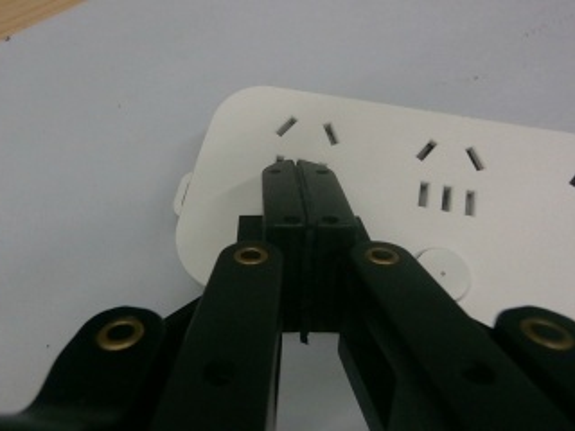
**Question:** What's the camera's distance to the spot at pixel [327, 347]? Reply in plain English.
**Answer:** It's 5.1in away.

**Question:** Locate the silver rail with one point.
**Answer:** I don't see a silver rail.

